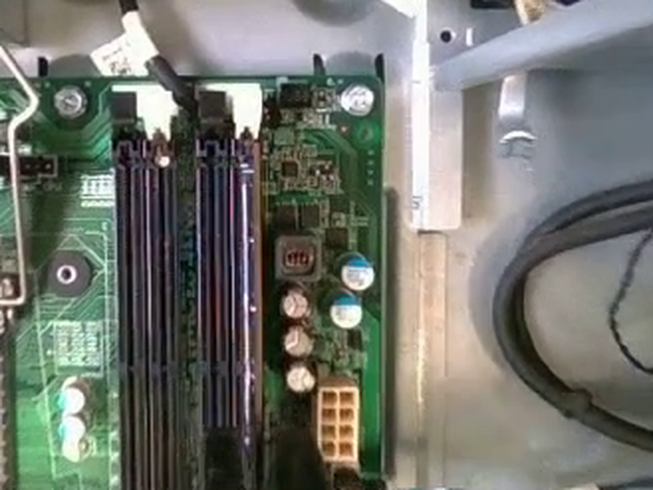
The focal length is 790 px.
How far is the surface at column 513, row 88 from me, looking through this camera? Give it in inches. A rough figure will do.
8 in.

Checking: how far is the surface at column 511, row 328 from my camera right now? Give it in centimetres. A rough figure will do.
22 cm.

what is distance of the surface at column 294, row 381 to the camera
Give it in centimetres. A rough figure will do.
19 cm.

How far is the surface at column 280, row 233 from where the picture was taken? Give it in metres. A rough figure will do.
0.19 m.

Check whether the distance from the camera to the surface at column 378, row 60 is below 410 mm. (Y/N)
Y.

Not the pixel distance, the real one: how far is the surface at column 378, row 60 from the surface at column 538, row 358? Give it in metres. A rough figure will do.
0.09 m.

